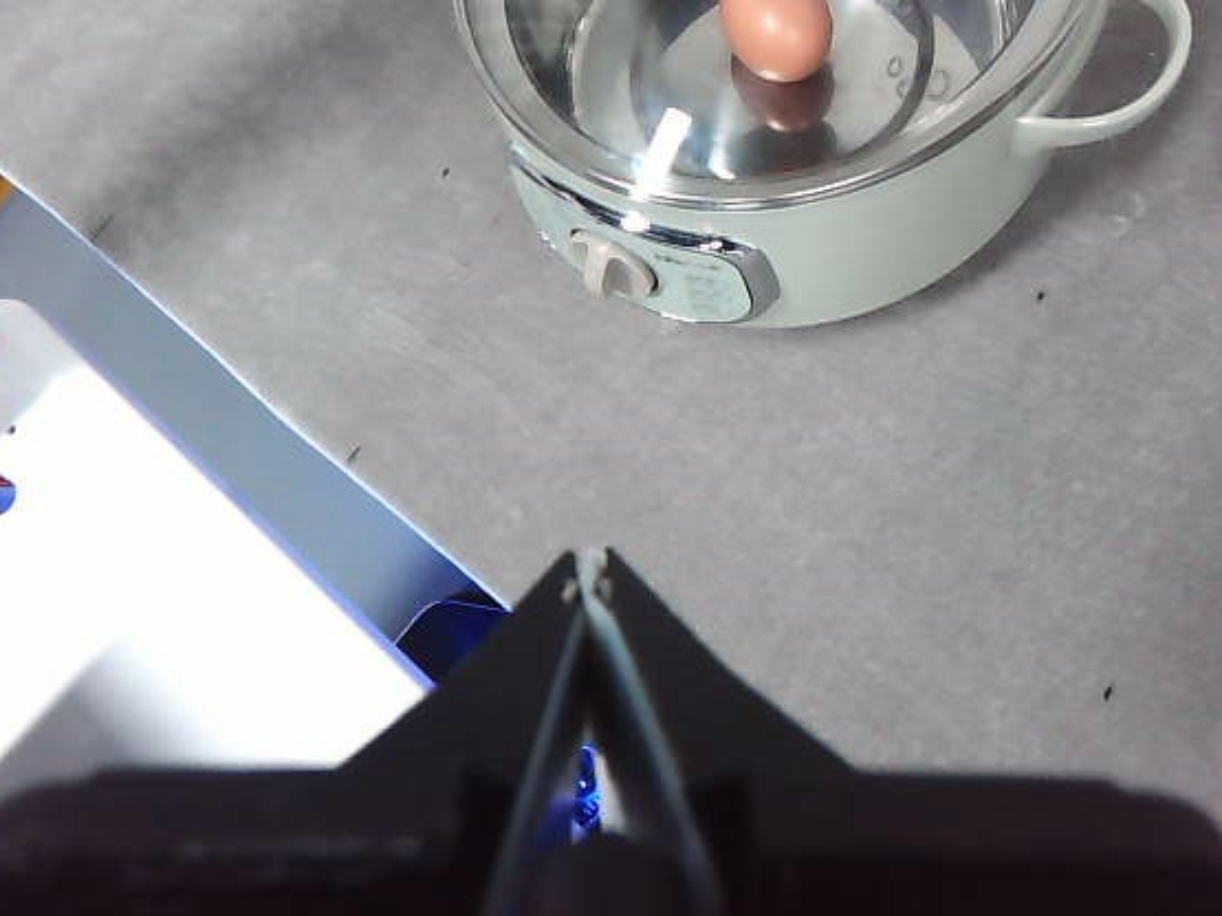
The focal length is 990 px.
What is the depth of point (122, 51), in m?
0.61
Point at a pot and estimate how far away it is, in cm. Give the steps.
Pixel: (837, 245)
Endpoints: (487, 94), (1170, 94)
Apparent size = 1170 - 487 = 683 px
Physical size ~ 23.6 cm
Distance from the camera = focal length * physical size / apparent size = 990 * 23.6 / 683 = 34.2 cm
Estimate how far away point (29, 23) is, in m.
0.64
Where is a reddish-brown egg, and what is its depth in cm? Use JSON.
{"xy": [776, 14], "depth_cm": 42.2}
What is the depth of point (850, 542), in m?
0.43
